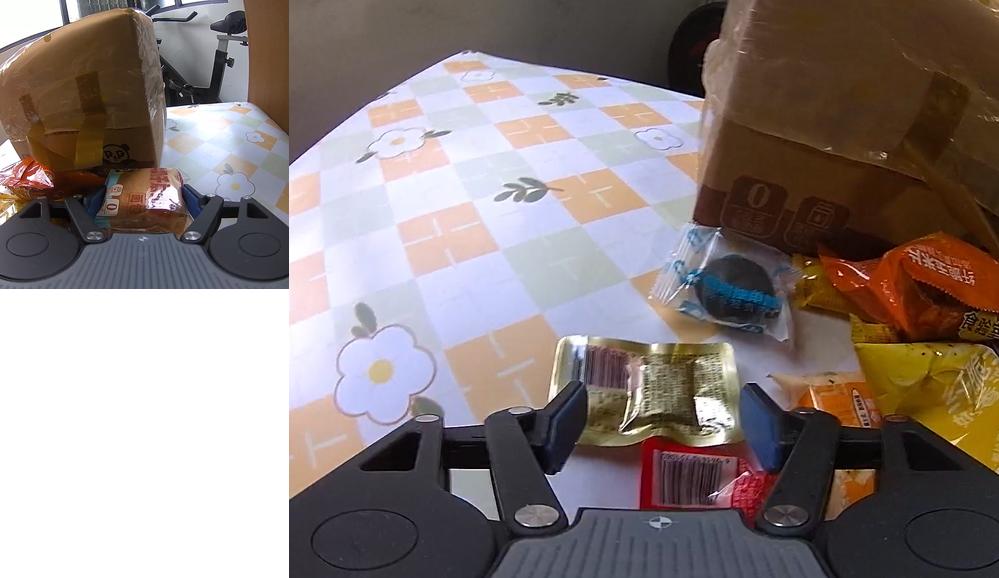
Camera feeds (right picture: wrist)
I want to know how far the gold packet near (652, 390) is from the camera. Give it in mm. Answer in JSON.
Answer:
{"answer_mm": 191}
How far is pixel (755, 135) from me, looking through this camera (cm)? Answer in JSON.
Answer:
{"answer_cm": 22.6}
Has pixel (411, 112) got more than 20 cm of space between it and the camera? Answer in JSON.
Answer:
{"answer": true}
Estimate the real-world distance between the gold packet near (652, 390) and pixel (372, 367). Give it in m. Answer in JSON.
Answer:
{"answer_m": 0.140}
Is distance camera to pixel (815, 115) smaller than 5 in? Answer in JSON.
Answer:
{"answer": false}
